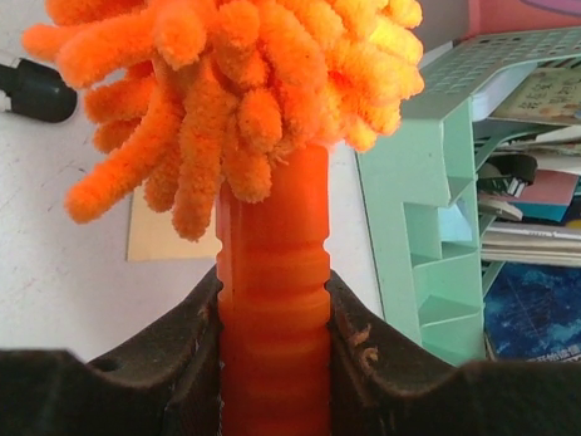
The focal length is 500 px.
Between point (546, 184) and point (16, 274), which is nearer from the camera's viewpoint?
point (16, 274)

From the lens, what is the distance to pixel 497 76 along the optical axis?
511mm

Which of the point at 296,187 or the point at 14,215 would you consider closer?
the point at 296,187

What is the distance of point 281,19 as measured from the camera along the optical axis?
8.9cm

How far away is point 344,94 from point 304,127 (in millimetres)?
16

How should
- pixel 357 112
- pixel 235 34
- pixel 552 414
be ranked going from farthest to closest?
1. pixel 357 112
2. pixel 235 34
3. pixel 552 414

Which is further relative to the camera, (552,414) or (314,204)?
(314,204)

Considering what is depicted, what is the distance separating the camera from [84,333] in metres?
0.292

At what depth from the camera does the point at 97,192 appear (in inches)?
3.51

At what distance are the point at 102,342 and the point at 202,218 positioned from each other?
239 mm

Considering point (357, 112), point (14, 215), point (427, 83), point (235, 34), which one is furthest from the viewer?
point (427, 83)

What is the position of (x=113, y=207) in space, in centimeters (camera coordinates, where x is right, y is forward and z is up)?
(-10.6, 29.5, 0.6)

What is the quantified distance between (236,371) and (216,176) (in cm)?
4.2

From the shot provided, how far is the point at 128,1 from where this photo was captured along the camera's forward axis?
99 mm

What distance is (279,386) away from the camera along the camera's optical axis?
105 mm

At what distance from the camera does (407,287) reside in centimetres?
52.5

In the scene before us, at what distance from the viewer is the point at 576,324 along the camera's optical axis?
0.515 m

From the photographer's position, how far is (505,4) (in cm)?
65.1

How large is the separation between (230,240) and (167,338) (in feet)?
0.093

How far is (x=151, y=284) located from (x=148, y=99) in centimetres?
24.1

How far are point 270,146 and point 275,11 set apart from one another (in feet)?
0.079

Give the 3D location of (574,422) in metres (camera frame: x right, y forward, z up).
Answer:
(0.018, 0.032, -0.013)

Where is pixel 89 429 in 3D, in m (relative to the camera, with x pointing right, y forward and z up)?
(-0.018, 0.043, -0.019)
